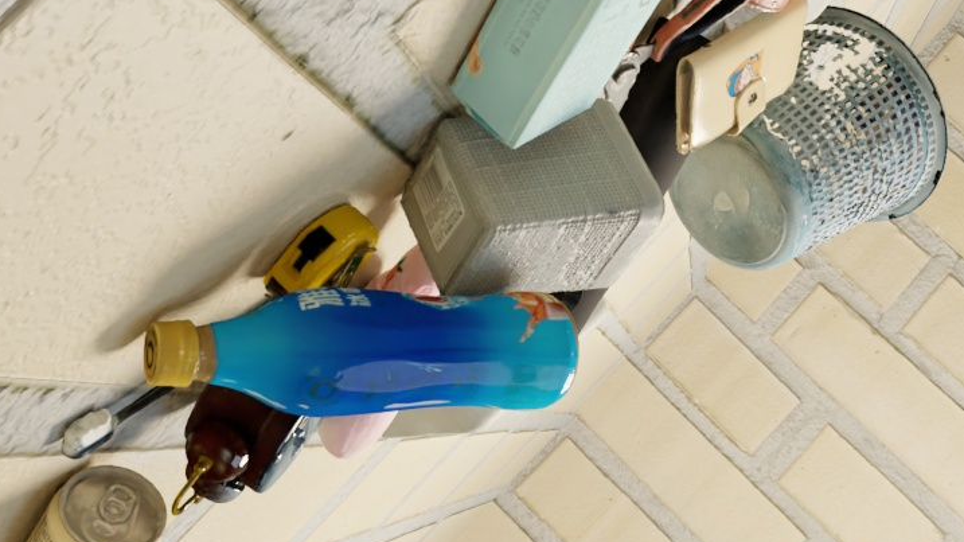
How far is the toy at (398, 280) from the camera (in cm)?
75.4
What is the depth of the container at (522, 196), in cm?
70.6
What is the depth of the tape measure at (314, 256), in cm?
65.5
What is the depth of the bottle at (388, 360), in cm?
62.4
